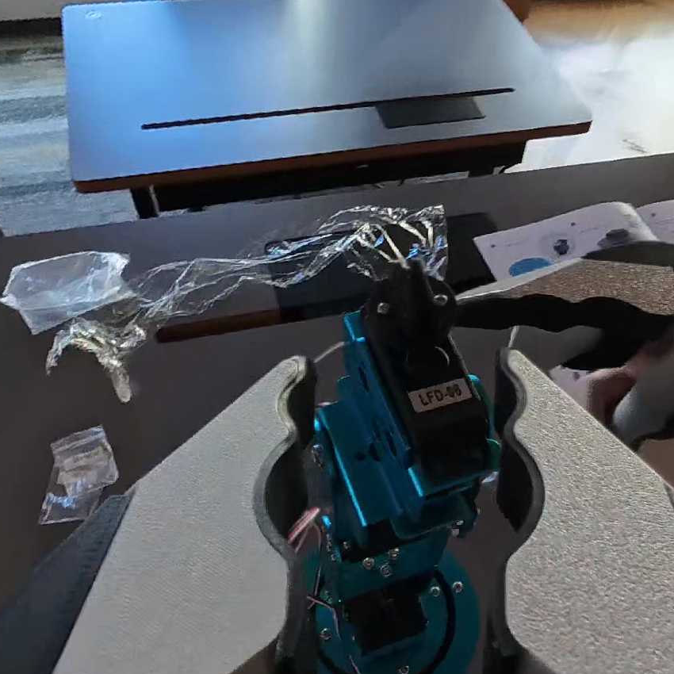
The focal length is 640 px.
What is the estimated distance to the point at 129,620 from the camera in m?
0.074

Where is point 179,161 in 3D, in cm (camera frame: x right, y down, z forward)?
(-31.7, -35.9, 148.0)

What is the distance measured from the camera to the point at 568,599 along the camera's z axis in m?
0.070

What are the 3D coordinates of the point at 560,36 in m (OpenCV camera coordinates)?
(1.147, -1.460, 3.283)

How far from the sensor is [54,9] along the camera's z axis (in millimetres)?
3131

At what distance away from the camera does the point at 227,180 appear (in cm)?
156.5

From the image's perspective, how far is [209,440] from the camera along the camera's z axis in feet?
0.350

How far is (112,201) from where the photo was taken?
2.434 metres

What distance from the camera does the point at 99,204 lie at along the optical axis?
2.420m

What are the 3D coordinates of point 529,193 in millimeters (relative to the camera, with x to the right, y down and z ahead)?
(234, -163, 756)

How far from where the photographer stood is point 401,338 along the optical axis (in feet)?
0.521

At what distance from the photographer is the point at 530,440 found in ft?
0.326
